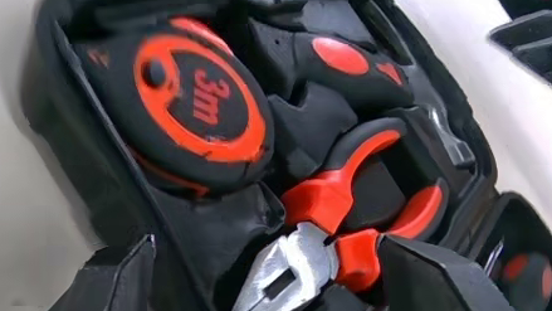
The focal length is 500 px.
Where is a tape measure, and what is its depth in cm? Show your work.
Position in the image: (190, 111)
Edges: (144, 30), (234, 189)
Apparent span = √((234 − 144)² + (189 − 30)²) = 183 px
Physical span ≈ 5.7 cm
Depth = focal length × physical span / apparent span = 500 × 5.7 / 183 = 15.6 cm
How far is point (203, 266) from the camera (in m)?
0.136
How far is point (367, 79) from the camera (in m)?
0.225
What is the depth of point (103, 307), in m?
0.071
